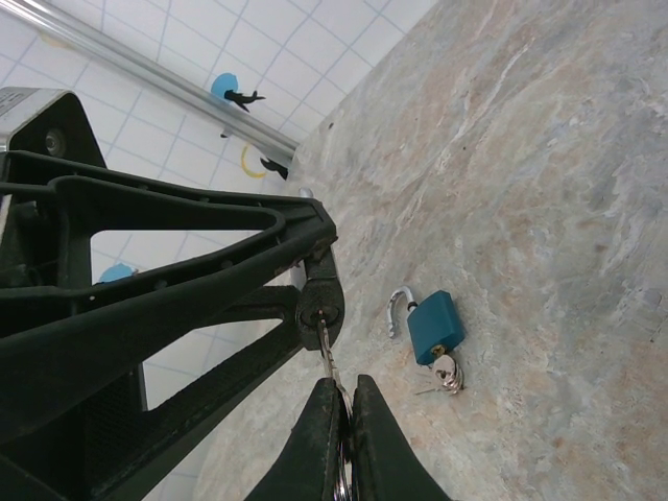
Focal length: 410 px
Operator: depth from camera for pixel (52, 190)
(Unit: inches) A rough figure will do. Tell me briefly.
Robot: In this image, the depth of pixel (52, 190) is roughly 4 inches.
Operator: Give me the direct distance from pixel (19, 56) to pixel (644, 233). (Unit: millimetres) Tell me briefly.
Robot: A straight line from pixel (19, 56) to pixel (644, 233) would be 821 millimetres long.
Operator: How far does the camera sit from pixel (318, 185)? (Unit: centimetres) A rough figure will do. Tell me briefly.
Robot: From the lens, pixel (318, 185) is about 59 centimetres away.
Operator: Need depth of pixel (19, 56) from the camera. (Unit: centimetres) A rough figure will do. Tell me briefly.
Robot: Relative to the camera, pixel (19, 56) sits at a depth of 62 centimetres.
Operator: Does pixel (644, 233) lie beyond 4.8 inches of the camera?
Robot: Yes
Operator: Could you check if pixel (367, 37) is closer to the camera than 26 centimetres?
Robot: No
